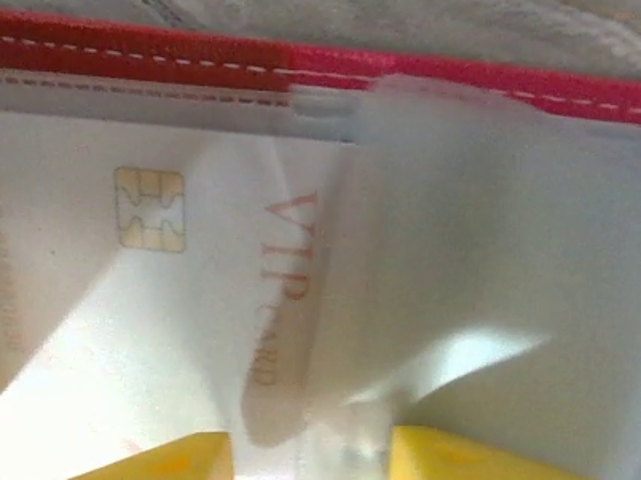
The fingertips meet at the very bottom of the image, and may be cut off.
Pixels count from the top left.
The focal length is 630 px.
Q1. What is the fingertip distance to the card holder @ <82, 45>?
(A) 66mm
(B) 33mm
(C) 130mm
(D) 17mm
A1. (A)

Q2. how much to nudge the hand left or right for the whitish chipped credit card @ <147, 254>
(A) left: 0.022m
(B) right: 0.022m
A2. (A)

